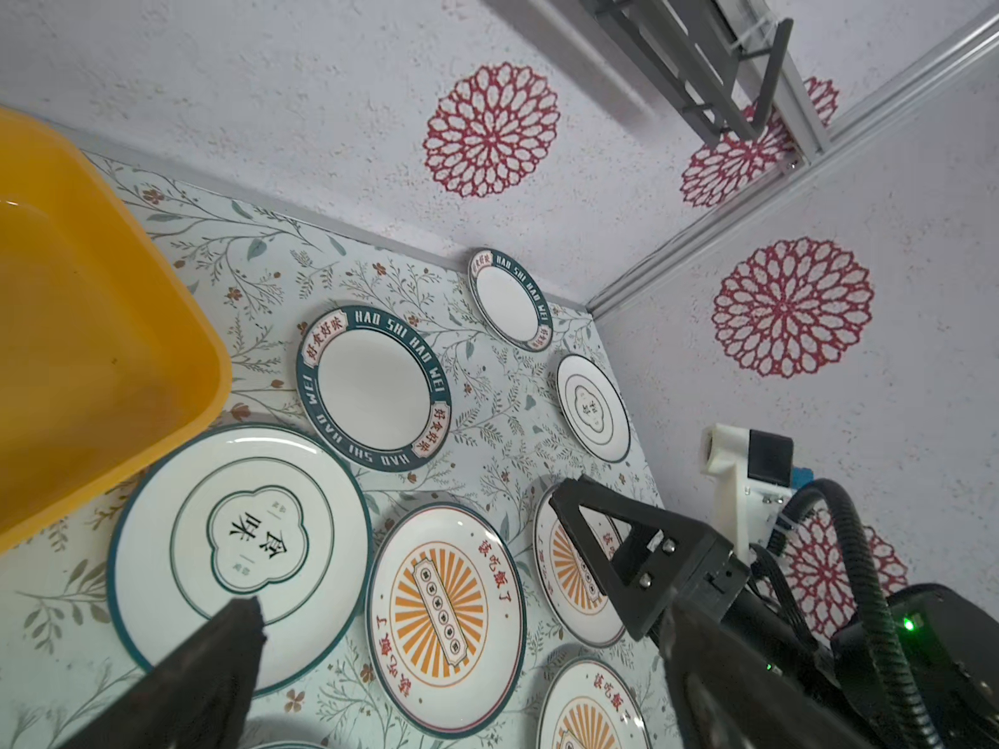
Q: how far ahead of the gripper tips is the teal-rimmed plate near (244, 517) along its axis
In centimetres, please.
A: 19.1 cm
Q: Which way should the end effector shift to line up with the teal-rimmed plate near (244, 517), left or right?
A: left
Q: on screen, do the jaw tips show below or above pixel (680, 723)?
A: above
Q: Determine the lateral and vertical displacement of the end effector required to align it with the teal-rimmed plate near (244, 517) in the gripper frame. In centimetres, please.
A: left by 16.4 cm / down by 15.0 cm
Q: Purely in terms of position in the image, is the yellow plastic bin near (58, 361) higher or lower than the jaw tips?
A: higher
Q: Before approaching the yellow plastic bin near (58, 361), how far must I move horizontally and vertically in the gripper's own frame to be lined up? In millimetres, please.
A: left by 277 mm / down by 36 mm
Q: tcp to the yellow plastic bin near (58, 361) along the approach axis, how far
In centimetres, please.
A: 21.3 cm
